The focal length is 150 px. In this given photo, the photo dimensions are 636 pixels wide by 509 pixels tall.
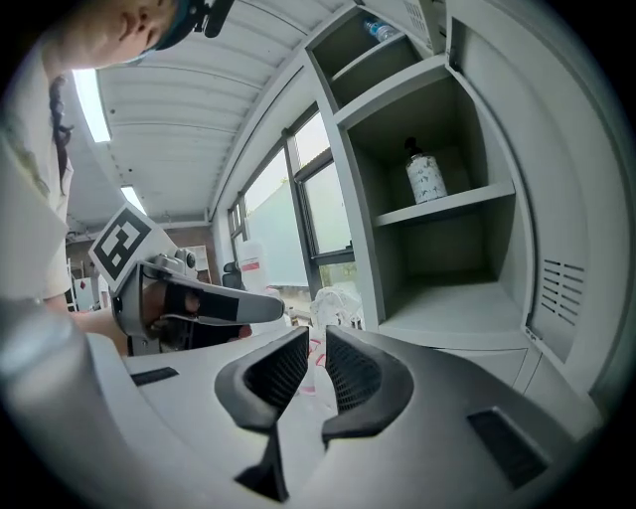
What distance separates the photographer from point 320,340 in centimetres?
103.9

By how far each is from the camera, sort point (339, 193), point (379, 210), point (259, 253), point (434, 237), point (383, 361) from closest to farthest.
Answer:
point (383, 361) < point (379, 210) < point (434, 237) < point (339, 193) < point (259, 253)

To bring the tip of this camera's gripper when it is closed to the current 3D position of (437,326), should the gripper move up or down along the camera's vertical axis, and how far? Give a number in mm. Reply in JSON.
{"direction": "down", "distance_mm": 73}

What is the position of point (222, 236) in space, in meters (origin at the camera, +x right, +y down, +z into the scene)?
(-2.185, -0.381, 3.212)

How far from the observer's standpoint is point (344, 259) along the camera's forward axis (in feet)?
3.958

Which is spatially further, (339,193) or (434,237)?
(339,193)

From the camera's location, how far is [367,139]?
0.313 metres

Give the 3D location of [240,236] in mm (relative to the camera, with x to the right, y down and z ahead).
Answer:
(-1544, -338, 2953)

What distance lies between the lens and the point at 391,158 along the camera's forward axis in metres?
0.423

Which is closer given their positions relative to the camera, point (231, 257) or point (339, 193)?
point (339, 193)

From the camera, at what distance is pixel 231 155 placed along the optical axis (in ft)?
5.852

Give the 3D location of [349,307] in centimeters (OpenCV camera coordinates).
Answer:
(28.3, 45.5, 117.5)

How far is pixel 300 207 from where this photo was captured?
1.434m

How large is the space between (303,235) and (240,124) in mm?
1692

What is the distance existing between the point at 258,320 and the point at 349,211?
23.7 cm

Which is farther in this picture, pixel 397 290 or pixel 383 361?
pixel 397 290

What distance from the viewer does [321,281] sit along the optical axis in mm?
1476

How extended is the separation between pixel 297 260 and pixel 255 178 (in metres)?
1.599

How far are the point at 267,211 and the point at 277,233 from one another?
1.319 ft

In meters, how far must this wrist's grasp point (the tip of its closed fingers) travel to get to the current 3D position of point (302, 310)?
1.850

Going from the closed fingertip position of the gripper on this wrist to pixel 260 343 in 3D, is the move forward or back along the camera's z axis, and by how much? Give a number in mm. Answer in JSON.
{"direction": "back", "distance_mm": 30}

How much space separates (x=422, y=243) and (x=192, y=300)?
663 mm

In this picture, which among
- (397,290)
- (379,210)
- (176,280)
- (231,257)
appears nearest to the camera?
(176,280)

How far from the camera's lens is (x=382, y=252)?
316 mm

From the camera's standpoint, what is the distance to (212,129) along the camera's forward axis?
1366 millimetres

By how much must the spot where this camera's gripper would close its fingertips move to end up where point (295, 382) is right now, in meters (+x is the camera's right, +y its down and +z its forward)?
(-0.006, 0.037, -0.022)

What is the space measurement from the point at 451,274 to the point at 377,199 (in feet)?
1.320
